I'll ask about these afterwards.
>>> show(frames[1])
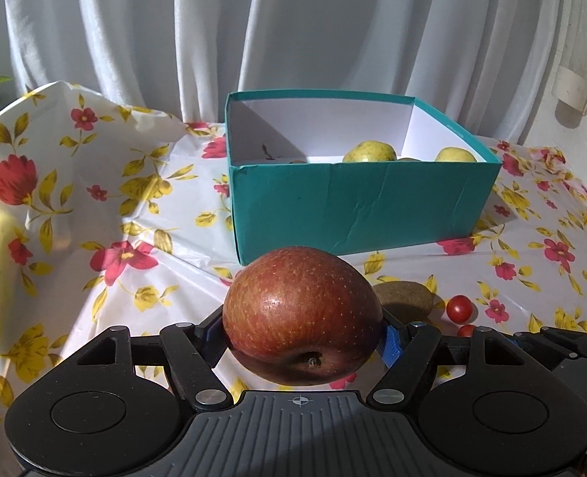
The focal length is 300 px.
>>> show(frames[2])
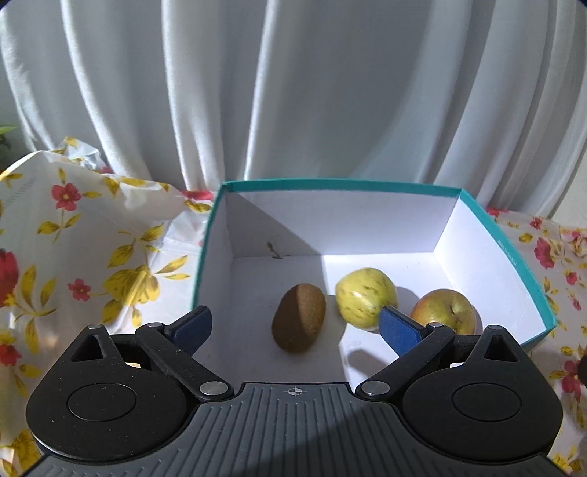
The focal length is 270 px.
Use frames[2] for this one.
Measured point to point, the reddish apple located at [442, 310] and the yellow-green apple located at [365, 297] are 0.07 m apart.
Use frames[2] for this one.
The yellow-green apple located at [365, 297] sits 0.24 m from the camera.
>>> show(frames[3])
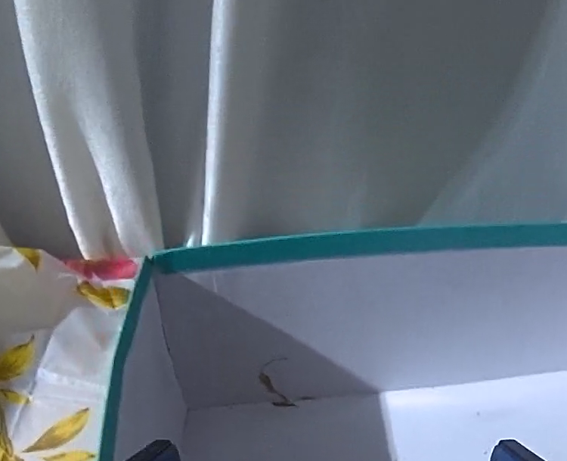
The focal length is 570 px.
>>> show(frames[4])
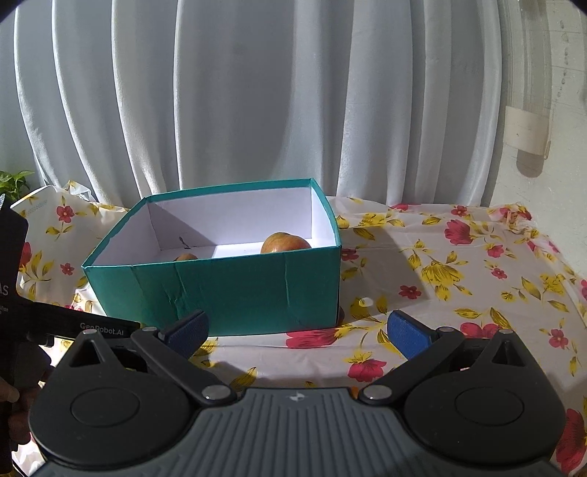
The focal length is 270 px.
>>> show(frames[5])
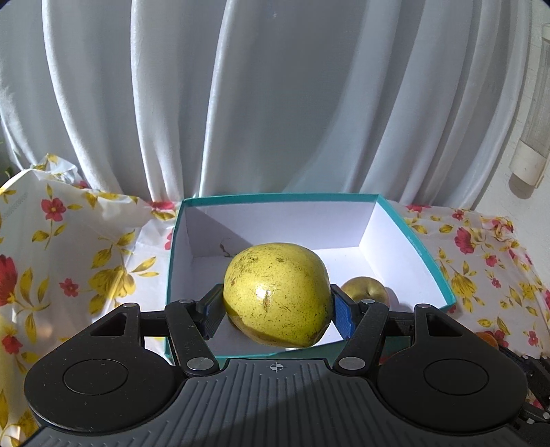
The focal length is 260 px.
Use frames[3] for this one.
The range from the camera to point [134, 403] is 0.20 m.
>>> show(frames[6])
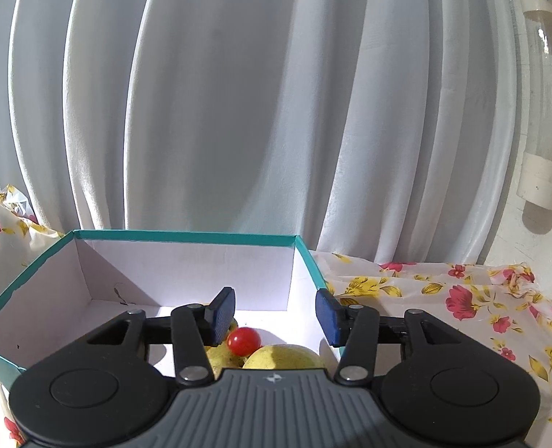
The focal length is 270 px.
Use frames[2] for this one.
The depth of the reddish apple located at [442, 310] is 0.22 m.
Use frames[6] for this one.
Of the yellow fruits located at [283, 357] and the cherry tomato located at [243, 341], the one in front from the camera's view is the yellow fruits.
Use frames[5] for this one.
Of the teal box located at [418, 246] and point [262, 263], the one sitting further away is the teal box located at [418, 246].
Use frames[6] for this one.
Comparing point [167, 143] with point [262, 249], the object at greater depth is point [167, 143].
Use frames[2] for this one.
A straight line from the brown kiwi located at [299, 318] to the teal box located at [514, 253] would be 0.22 m long.
